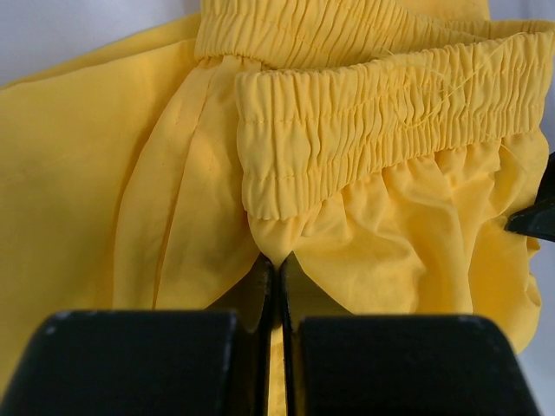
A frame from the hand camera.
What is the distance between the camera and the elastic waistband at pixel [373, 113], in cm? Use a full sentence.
The elastic waistband at pixel [373, 113] is at a depth of 14.9 centimeters.
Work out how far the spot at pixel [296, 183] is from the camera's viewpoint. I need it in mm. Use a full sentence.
The distance from the camera to the spot at pixel [296, 183] is 135 millimeters.
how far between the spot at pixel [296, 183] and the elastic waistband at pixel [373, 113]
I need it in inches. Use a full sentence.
From the spot at pixel [296, 183] to the elastic waistband at pixel [373, 113] it is 1.9 inches.
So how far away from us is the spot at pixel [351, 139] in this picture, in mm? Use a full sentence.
The spot at pixel [351, 139] appears at a camera distance of 146 millimeters.
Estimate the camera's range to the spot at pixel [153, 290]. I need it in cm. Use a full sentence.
The spot at pixel [153, 290] appears at a camera distance of 13.8 centimeters.
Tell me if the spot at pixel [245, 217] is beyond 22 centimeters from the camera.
no
